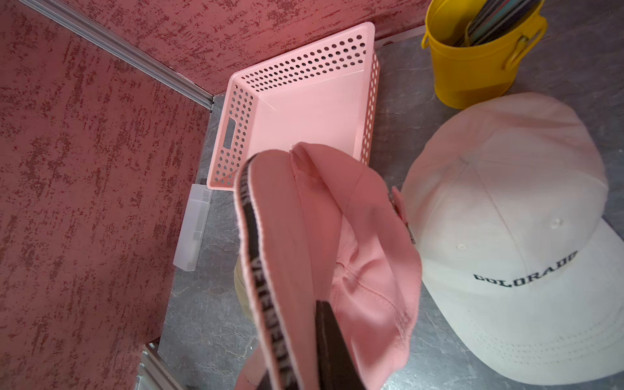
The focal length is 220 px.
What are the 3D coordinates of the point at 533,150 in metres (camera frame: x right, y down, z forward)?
(0.177, -0.029, 0.171)

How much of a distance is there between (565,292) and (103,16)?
0.880 metres

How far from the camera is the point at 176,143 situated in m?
0.683

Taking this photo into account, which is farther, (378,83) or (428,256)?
(378,83)

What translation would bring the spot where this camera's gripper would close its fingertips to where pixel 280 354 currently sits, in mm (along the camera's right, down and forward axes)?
(-8, -11, -38)

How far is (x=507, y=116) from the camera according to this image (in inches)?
7.66

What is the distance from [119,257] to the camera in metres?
0.577

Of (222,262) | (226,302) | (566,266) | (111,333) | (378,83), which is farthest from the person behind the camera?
(111,333)

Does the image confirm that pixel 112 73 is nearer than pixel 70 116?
No

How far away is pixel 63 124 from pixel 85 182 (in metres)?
0.124

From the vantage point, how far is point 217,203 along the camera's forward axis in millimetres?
576

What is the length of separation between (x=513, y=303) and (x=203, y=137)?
0.829m

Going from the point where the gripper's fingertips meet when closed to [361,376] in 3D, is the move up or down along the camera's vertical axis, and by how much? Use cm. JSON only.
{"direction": "down", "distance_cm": 4.2}

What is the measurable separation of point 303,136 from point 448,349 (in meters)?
0.384

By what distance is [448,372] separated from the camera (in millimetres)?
260

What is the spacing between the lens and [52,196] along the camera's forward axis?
476 millimetres

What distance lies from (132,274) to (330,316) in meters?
0.735

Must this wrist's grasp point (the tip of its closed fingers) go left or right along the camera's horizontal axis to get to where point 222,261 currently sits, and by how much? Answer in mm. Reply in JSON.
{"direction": "left", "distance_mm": 205}

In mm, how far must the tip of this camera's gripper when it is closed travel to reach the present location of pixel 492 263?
186

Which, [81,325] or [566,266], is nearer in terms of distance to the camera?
[566,266]

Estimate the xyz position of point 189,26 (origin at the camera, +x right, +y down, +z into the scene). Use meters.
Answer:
(-0.256, -0.331, 0.472)

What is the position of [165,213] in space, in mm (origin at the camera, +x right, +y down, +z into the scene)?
(-433, 64, 663)

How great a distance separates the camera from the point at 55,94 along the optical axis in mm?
473

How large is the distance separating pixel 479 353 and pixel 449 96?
0.960ft

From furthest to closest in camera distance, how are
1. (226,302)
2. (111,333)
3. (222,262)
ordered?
(111,333), (222,262), (226,302)

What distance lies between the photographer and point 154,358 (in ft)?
1.941

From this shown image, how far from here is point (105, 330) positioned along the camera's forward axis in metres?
0.559
